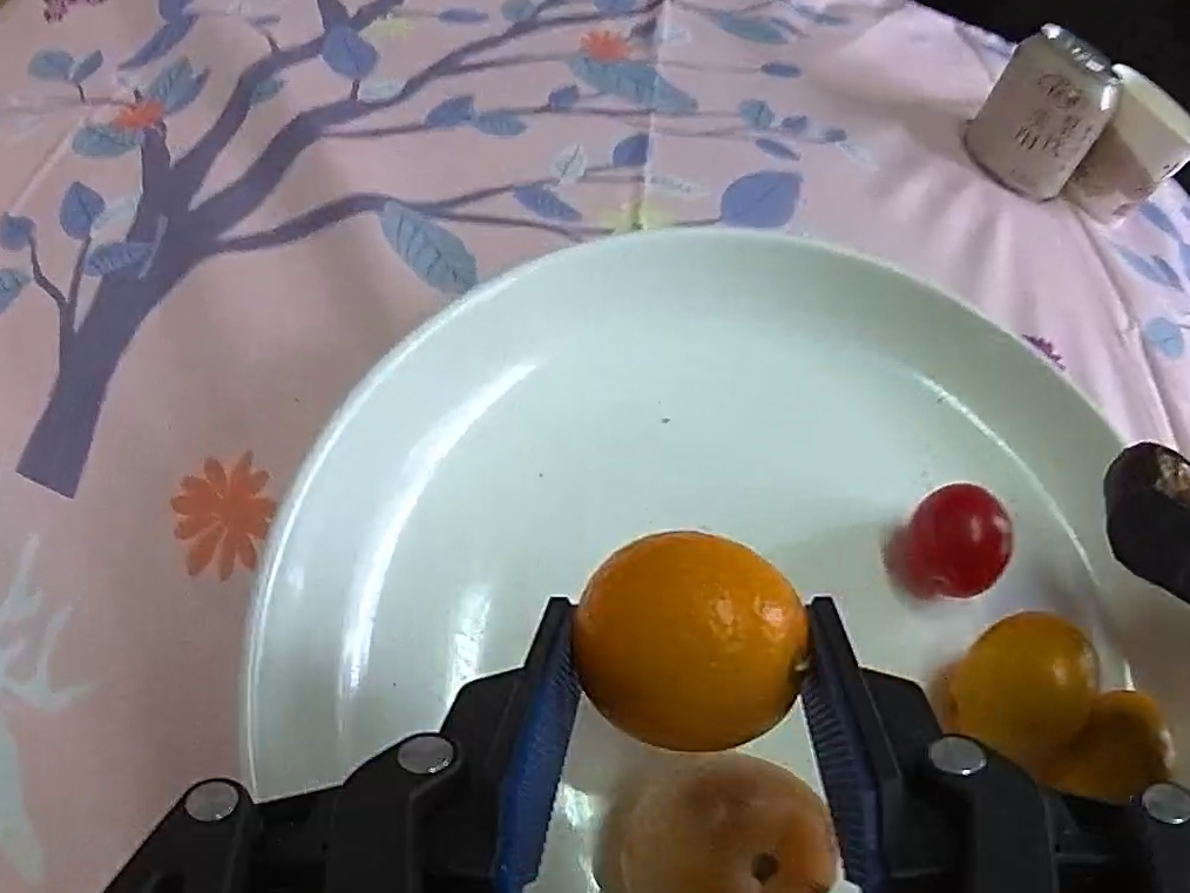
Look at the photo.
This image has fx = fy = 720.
Would a finger opening of 90 millimeters be wide enough for the orange kumquat?
Answer: Yes
To reach the paler orange fruit at (723,850), which way would the red cherry tomato at (958,541) need to slide across the image, right or left?
Answer: left
If the orange kumquat were picked up and set down at the red cherry tomato at (958,541), which way would it have moved across the image: left or right?
Answer: right
From the white plate at (653,327), in which camera directions and by how much does the orange kumquat at (694,638) lie? Left/right, up/down, forward/back please. Measure in millimeters. Use signs: + is right and up and forward.
Answer: 10, -59, -97
